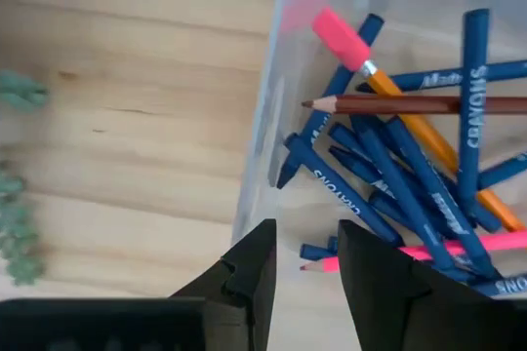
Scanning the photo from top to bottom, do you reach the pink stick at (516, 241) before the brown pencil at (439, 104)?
No

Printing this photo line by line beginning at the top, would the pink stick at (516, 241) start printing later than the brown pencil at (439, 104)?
Yes

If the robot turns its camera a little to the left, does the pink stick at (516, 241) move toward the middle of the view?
No

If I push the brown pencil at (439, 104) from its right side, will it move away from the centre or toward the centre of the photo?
Toward the centre

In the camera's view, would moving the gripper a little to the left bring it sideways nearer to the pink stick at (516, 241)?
No

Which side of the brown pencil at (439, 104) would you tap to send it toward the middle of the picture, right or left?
Right

